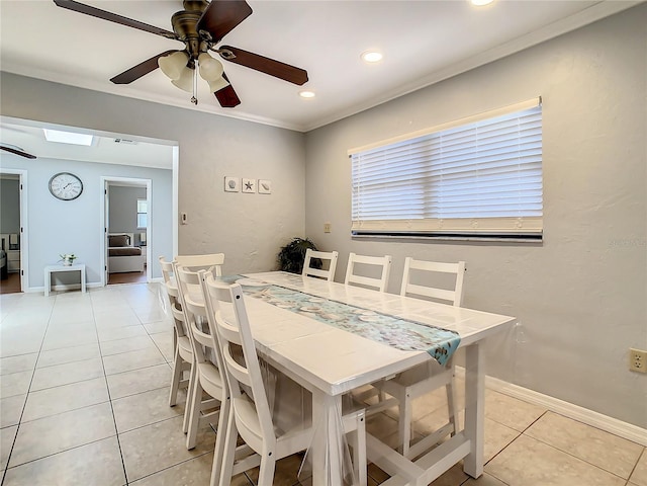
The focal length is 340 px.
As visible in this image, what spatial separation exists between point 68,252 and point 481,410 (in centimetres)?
707

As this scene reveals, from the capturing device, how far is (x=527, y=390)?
2.32m

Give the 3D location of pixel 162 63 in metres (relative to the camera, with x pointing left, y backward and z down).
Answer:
(0.83, -1.78, -0.93)

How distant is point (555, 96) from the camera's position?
7.07ft

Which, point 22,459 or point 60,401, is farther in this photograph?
point 60,401

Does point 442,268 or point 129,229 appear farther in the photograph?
point 129,229

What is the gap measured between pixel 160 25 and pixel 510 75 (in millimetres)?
2320

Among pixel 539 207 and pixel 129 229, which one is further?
pixel 129 229

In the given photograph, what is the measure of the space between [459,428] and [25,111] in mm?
3775

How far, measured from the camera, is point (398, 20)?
2066mm

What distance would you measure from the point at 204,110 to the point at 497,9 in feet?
9.01

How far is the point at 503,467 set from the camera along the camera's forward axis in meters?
1.66

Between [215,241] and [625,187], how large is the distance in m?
3.34

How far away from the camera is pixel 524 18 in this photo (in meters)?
2.05

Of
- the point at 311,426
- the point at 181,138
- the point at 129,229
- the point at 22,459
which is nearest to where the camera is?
the point at 311,426

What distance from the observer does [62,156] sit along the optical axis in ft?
19.5

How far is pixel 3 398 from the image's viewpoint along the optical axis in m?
2.28

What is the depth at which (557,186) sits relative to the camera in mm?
2150

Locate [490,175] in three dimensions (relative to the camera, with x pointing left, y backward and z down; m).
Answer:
(-1.21, -2.49, -0.49)

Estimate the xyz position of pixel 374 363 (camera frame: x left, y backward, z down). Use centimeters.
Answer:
(-16, -106, 37)

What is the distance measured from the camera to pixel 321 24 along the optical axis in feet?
6.93

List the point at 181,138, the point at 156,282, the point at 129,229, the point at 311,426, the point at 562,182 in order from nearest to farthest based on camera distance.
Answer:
1. the point at 311,426
2. the point at 562,182
3. the point at 181,138
4. the point at 156,282
5. the point at 129,229

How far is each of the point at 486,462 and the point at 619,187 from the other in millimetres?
1629
